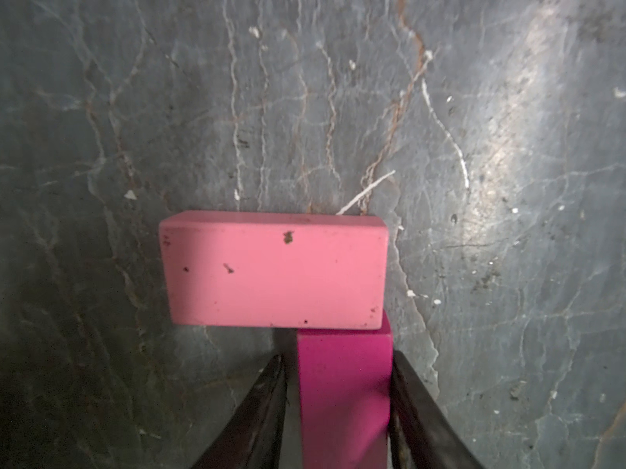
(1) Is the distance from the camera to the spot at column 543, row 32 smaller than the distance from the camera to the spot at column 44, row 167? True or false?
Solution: true
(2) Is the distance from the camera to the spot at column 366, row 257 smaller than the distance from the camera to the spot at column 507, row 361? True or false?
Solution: true
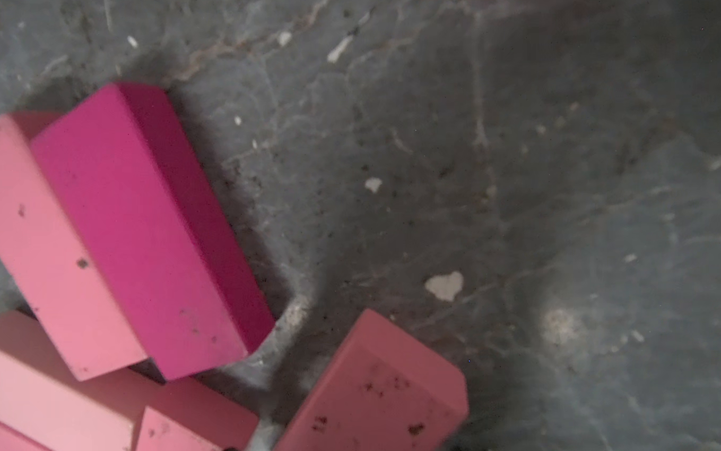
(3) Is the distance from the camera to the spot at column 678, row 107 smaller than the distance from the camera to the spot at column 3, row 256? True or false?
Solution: true
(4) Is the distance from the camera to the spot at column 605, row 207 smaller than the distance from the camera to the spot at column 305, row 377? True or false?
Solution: true
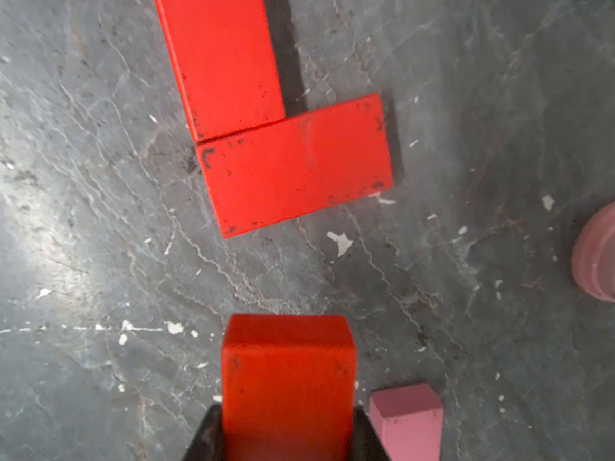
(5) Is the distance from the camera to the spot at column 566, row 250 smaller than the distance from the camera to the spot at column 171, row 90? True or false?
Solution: false
